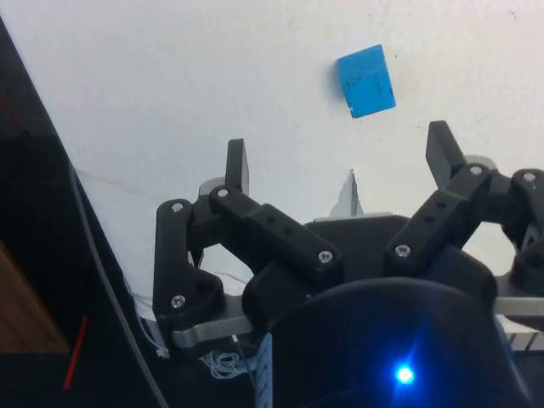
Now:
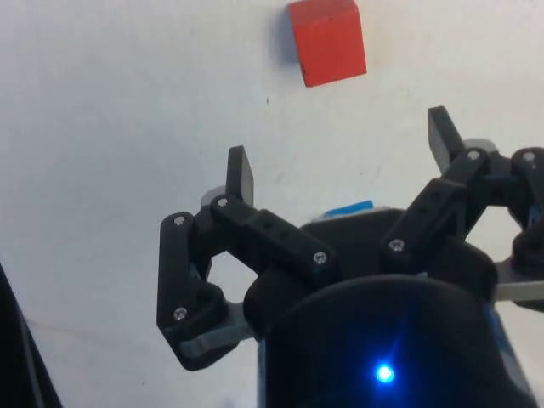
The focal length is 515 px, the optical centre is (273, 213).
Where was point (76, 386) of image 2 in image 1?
[125, 239]
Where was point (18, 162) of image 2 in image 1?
[54, 13]
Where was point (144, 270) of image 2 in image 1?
[173, 123]
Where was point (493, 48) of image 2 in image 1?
out of view
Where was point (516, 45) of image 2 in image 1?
out of view
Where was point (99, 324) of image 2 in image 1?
[139, 178]
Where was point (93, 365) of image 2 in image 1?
[139, 219]
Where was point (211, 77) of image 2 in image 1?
out of view
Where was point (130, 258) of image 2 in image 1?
[160, 111]
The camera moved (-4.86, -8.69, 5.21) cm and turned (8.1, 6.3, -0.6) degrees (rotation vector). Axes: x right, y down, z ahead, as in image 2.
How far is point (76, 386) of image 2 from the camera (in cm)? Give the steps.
Match in image 1: (125, 239)
Lens distortion: small
With the camera's turn undone = (125, 239) rotated by (-8.1, -6.3, 0.6) degrees = (57, 314)
Parallax in y = 314 - 386 = -72 px
Pixels from centre = 314 - 213 = 101 px
Depth = (focal length * move down - pixels from centre * move ahead) / parallax = (515 * (-8.69) - 101 * 5.21) / (-72) = (-4475.35 - 526.21) / (-72) = -5001.56 / (-72) = 69.5 cm
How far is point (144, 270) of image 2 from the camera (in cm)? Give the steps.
Match in image 1: (173, 123)
Lens distortion: small
With the camera's turn undone = (173, 123) rotated by (-8.1, -6.3, 0.6) degrees = (115, 194)
Parallax in y = 194 - 270 = -76 px
Pixels from centre = 194 - 213 = -19 px
Depth = (focal length * move down - pixels from centre * move ahead) / parallax = (515 * (-8.69) - (-19) * 5.21) / (-76) = (-4475.35 - (-98.99)) / (-76) = -4376.36 / (-76) = 57.6 cm
